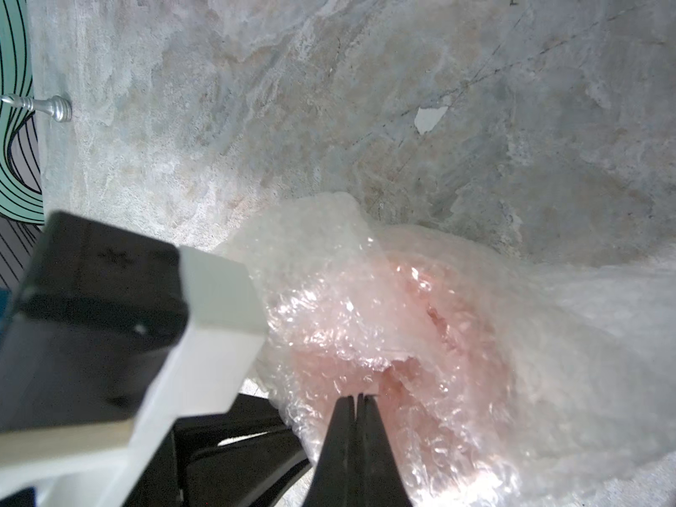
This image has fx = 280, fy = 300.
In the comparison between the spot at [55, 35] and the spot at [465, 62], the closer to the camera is the spot at [465, 62].
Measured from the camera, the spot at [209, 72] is 25.4 cm away.
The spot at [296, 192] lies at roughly 22.9 cm from the camera.
